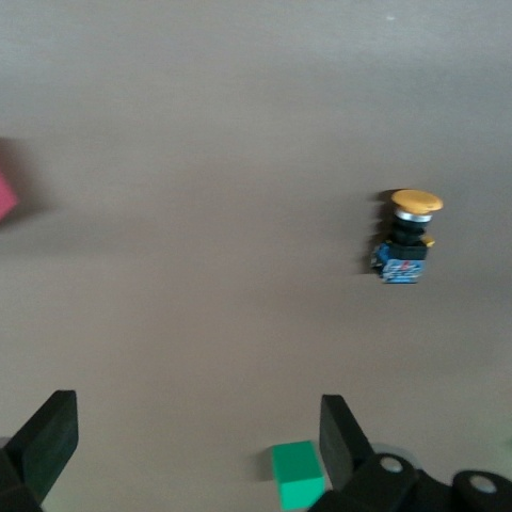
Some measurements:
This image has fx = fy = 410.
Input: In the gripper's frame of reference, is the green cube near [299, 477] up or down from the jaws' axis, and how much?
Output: 20.5cm down
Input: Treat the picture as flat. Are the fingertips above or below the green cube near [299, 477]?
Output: above
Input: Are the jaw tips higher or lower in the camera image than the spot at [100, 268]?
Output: lower
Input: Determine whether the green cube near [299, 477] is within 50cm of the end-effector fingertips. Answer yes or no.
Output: yes
